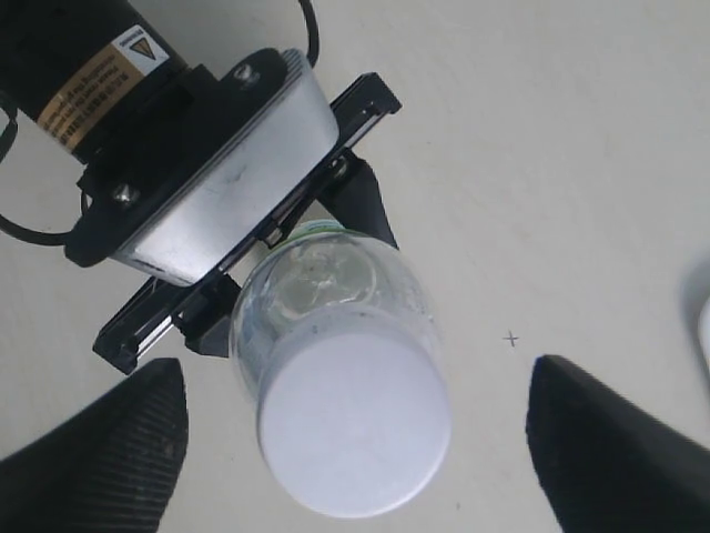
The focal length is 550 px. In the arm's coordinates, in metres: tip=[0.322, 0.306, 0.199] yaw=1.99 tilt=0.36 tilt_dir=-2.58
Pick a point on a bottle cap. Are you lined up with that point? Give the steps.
Bottle cap: at (353, 426)
Spot straight below the gripper: (360, 400)
Error right in the picture ≈ -0.002 m
Error up in the picture ≈ -0.004 m
Picture right, in the arm's axes = (cos(yaw), sin(yaw)) = (cos(1.99), sin(1.99)) = (-0.407, 0.913)
Picture up, in the arm's axes = (-sin(yaw), cos(yaw)) = (-0.913, -0.407)
Move = error right · picture right + error up · picture up = -0.002 · (-0.407, 0.913) + (-0.004) · (-0.913, -0.407) = (0.004, 0.000) m
Goal = tip + move = (0.322, 0.306) + (0.004, 0.000) = (0.326, 0.306) m
Distance to move = √(0.004² + 0.000²) = 0.004 m
Lined up (within 0.02 m)? 0.004 < 0.02, so yes
